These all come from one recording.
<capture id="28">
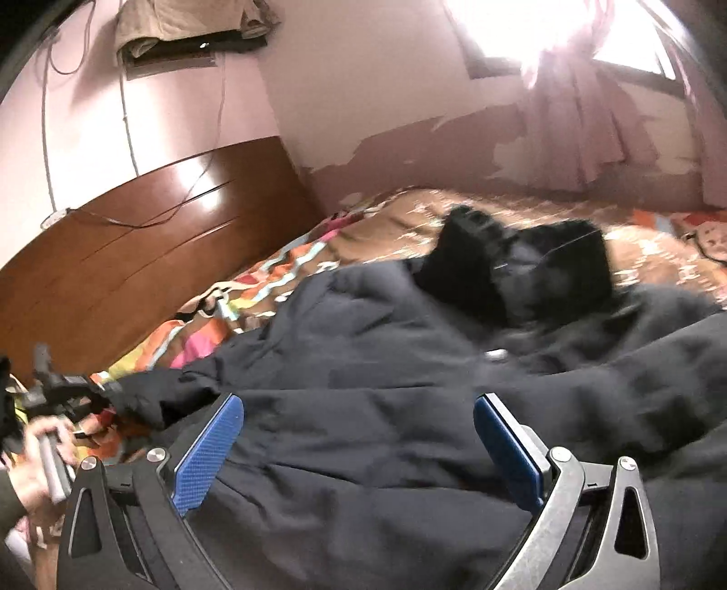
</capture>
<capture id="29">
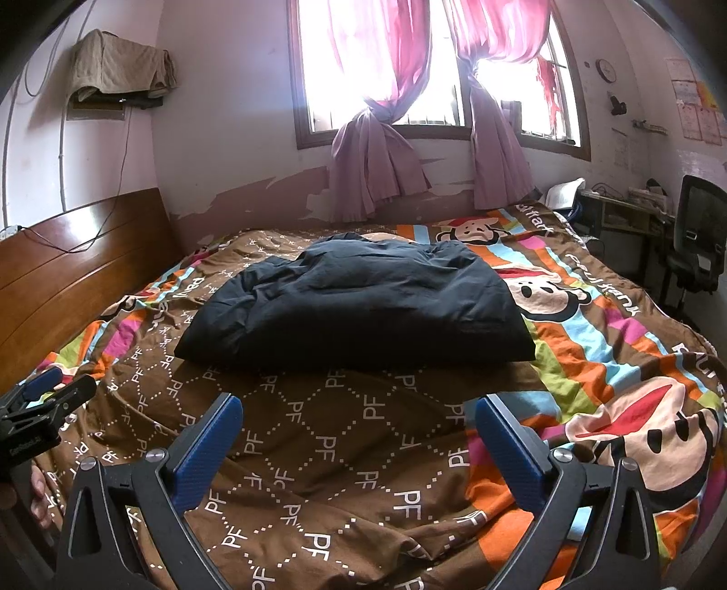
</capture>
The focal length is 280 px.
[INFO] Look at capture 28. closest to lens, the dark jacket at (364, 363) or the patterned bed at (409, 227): the dark jacket
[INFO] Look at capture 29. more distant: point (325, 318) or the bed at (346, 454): point (325, 318)
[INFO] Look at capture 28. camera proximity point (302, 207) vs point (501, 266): point (501, 266)
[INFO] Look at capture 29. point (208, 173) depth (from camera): 123.0 cm
